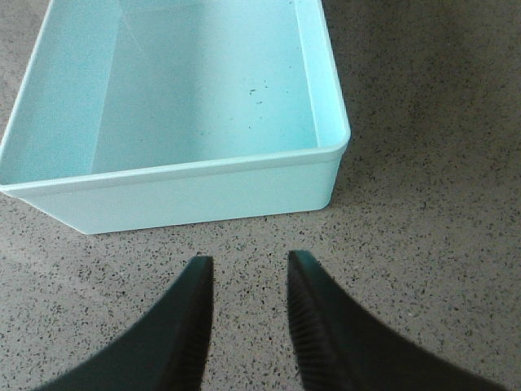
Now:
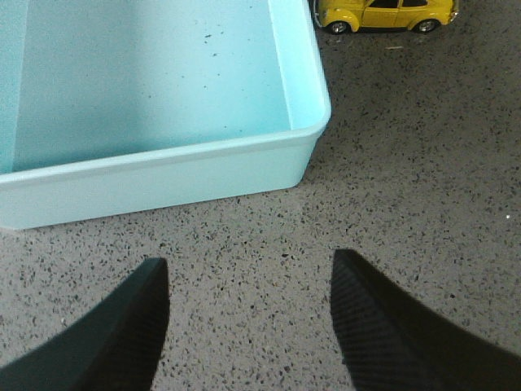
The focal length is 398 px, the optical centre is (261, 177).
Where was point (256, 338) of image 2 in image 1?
[276, 336]
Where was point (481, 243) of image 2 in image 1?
[483, 264]
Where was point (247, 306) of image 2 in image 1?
[268, 308]
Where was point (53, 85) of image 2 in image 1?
[120, 123]
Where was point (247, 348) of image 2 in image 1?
[267, 344]
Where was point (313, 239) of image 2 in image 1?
[329, 254]
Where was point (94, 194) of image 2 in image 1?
[150, 198]
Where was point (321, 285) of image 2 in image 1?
hidden
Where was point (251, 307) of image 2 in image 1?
[273, 309]
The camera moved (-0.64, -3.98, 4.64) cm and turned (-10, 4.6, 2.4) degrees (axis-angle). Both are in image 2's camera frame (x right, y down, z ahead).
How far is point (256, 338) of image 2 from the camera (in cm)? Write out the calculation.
Same point in image 1: (276, 336)
Lens distortion: small
Corrected for the turn = (276, 336) rotated by (10, -4.6, -2.4) degrees = (249, 260)
Disparity in y = 260 - 338 = -78 px
Pixels from centre = 260 - 177 = 83 px
Depth = (focal length * move down - pixels from centre * move ahead) / disparity = (398 * (-3.98) - 83 * 4.64) / (-78) = (-1584.04 - 385.12) / (-78) = -1969.16 / (-78) = 25.2 cm
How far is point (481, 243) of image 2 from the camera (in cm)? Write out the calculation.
Same point in image 1: (483, 264)
Lens distortion: small
Corrected for the turn = (483, 264) rotated by (10, -4.6, -2.4) degrees = (441, 183)
Disparity in y = 183 - 243 = -60 px
Pixels from centre = 183 - 177 = 6 px
Depth = (focal length * move down - pixels from centre * move ahead) / disparity = (398 * (-3.98) - 6 * 4.64) / (-60) = (-1584.04 - 27.84) / (-60) = -1611.88 / (-60) = 26.9 cm
